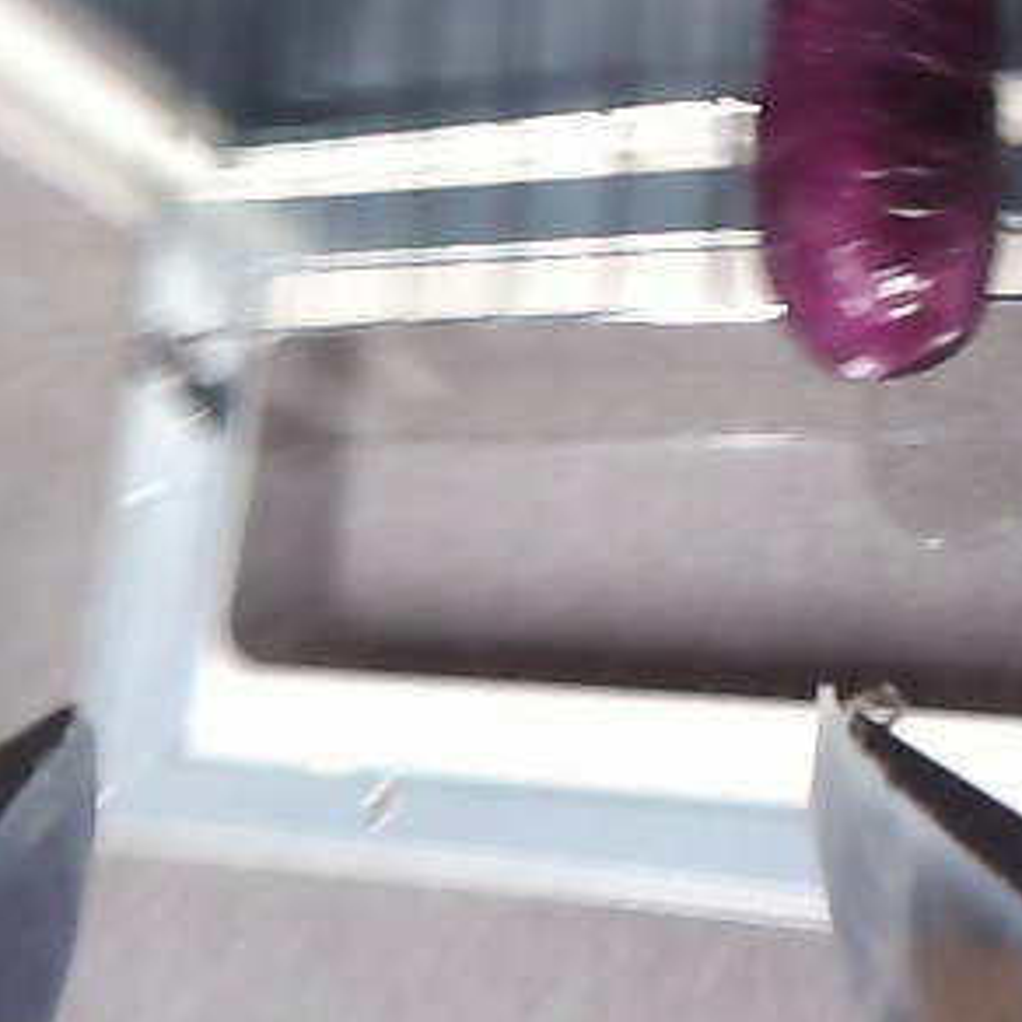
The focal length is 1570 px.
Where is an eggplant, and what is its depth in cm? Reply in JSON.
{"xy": [887, 61], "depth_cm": 25.9}
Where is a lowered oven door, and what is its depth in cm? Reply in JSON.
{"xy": [761, 778], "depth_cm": 31.4}
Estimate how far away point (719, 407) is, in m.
0.381
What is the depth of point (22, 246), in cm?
47.4
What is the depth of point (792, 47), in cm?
27.0
